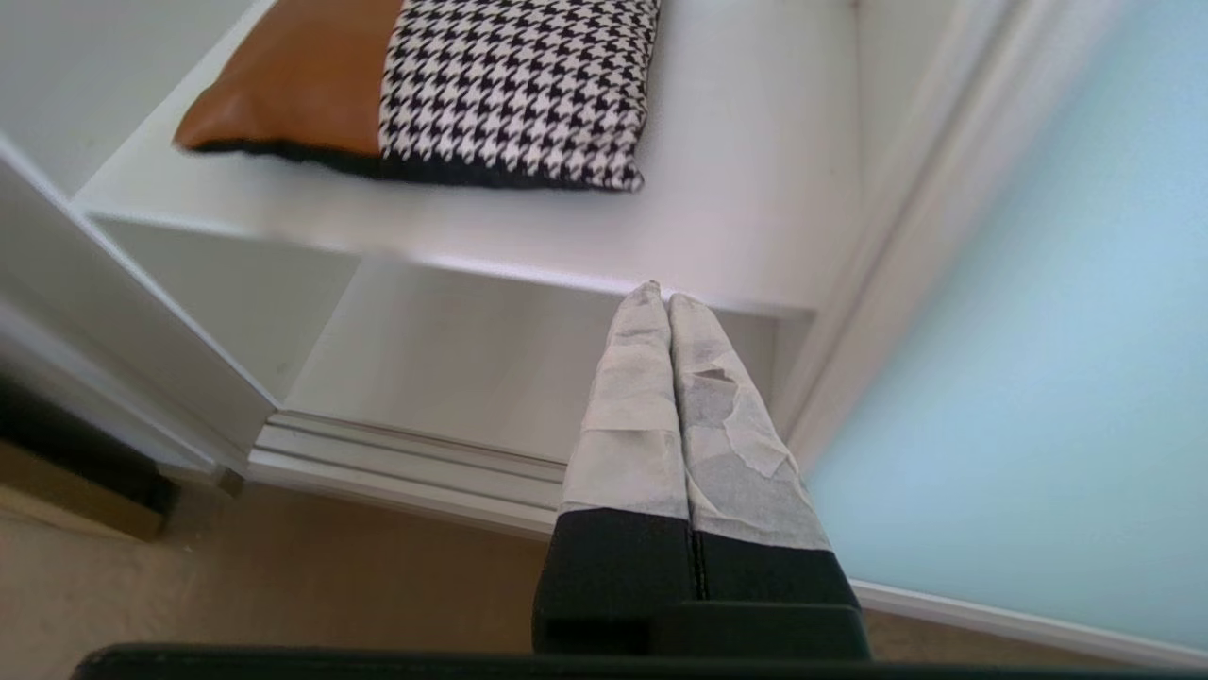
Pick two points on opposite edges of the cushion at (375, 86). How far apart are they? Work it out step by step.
Actual size ≈ 40.3 cm
Opposite edges: (216, 81), (645, 95)
Apparent size = √((645 − 216)² + (95 − 81)²) = 429 px
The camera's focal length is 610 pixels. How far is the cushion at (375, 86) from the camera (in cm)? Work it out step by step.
Distance = focal length × actual size / apparent size = 610 × 40.3 / 429 = 57.3 cm
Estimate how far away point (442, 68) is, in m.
0.53
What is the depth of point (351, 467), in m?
0.98
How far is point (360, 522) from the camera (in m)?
1.00
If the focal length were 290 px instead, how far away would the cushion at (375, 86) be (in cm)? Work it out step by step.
Distance = focal length × actual size / apparent size = 290 × 40.3 / 429 = 27.2 cm
